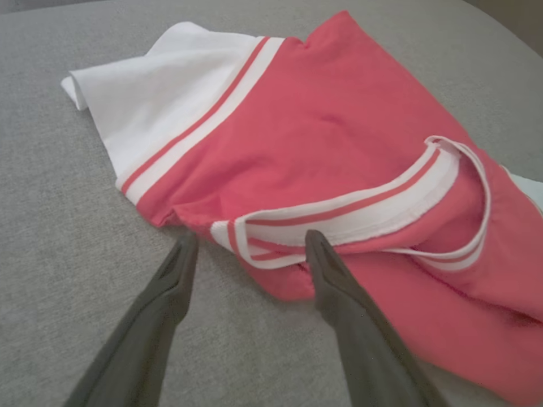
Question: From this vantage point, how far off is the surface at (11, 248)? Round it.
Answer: about 11 cm

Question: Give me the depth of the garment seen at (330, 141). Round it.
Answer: about 16 cm

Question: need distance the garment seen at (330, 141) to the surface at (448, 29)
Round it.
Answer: about 34 cm

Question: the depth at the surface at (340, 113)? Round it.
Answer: about 18 cm

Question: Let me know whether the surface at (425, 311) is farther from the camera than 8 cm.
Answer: yes

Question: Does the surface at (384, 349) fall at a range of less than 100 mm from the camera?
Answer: yes

